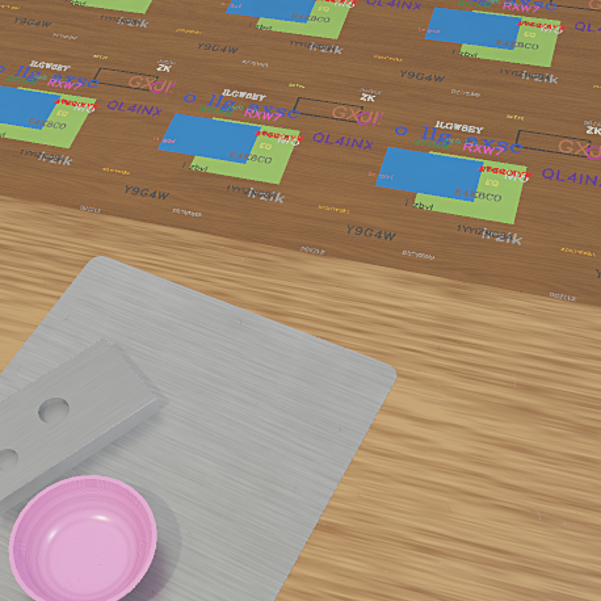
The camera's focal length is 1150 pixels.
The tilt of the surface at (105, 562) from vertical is 90°.
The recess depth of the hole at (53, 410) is 0.7 cm.
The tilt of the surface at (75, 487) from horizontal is 63°.
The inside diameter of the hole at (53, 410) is 2.3 cm.
